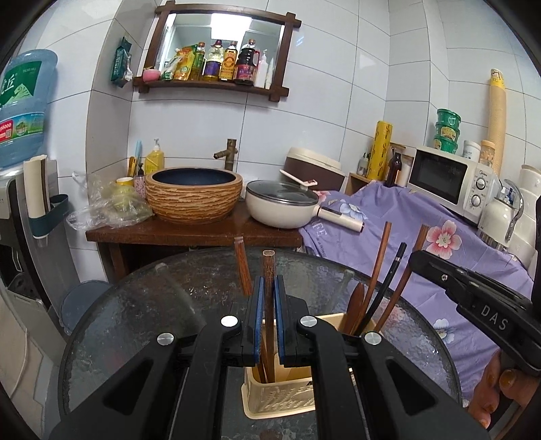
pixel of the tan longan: not in the image
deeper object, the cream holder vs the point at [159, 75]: the point at [159, 75]
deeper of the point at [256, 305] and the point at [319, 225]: the point at [319, 225]
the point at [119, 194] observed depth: 60 cm
